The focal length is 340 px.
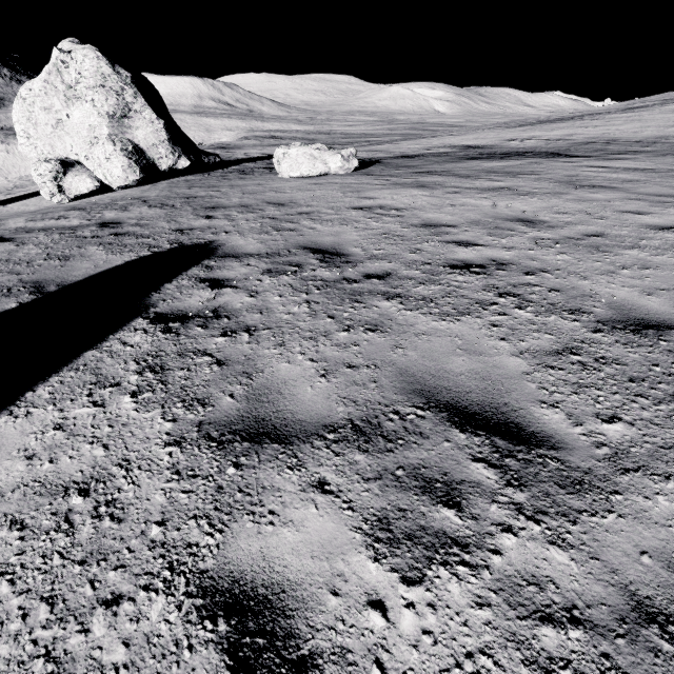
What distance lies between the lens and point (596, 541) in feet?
6.04

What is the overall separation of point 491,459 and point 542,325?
2.02m

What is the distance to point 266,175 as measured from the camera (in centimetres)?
1485

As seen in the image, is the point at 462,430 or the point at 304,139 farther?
the point at 304,139

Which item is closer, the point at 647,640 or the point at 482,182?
the point at 647,640

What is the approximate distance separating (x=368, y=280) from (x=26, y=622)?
4.29 meters

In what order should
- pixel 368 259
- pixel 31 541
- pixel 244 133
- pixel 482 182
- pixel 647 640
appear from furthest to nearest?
pixel 244 133
pixel 482 182
pixel 368 259
pixel 31 541
pixel 647 640

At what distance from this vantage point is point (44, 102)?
13.7 meters

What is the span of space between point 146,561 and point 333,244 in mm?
5270

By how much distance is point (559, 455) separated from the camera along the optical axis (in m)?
2.30

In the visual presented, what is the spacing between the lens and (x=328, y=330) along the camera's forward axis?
3.71 m

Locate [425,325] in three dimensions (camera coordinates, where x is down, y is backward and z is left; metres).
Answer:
(-0.12, -3.73, -0.99)

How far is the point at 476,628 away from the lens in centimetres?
155

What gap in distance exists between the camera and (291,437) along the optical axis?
2.49 meters

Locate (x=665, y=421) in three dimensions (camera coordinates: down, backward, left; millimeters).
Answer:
(630, -2504, -2437)

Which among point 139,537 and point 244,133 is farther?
point 244,133

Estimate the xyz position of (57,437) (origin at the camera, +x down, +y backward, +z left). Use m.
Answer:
(0.76, -2.56, 2.12)

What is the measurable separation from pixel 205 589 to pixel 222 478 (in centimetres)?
62

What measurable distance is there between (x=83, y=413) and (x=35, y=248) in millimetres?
5859

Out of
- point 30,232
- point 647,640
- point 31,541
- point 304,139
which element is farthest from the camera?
point 304,139

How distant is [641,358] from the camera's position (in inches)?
123

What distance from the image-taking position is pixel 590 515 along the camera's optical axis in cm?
196

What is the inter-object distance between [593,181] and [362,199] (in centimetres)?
648
